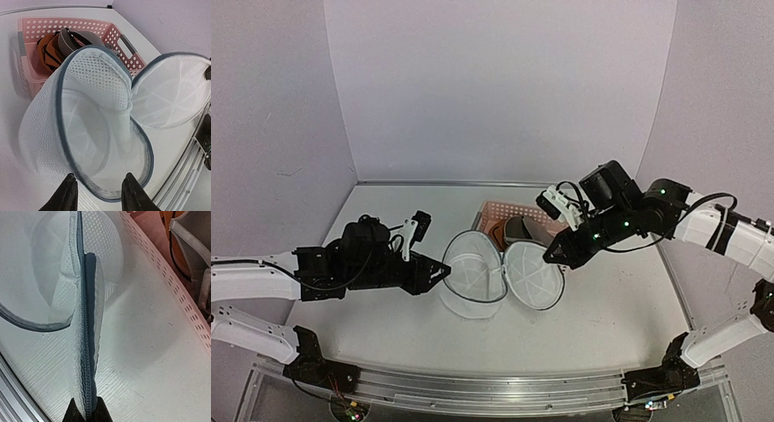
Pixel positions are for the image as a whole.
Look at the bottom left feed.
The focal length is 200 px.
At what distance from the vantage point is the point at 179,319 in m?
0.30

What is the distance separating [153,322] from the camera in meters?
0.30

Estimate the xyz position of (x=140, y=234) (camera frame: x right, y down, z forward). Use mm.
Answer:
(46, -105, 246)

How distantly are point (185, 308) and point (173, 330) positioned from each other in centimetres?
3.9

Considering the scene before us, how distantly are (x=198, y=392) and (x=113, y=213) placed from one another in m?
0.34

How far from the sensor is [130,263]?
0.32m

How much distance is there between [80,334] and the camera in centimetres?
8.3

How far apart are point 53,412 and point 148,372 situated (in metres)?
0.17

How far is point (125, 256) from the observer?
325mm

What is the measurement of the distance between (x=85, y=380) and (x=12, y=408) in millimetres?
320

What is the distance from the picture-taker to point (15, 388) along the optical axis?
32.1 centimetres

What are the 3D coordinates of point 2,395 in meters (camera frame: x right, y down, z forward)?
(-0.186, 0.149, 0.325)

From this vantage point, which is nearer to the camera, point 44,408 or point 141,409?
point 141,409

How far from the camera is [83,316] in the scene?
0.09 meters

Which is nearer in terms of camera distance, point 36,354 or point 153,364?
point 153,364

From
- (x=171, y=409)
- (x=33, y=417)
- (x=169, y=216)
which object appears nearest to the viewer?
(x=169, y=216)

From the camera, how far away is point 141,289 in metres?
0.31
